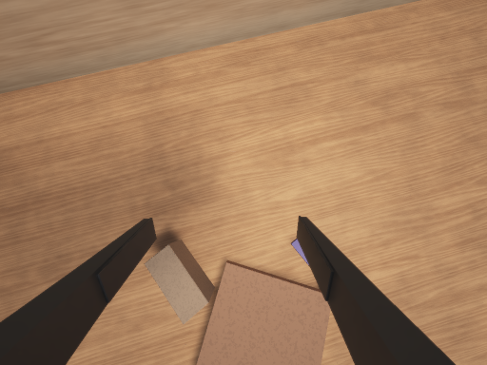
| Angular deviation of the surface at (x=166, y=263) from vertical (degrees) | 90 |
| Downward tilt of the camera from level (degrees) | 79 |
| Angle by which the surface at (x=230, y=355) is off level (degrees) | 0 |
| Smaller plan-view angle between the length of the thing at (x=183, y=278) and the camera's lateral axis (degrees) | 51 |
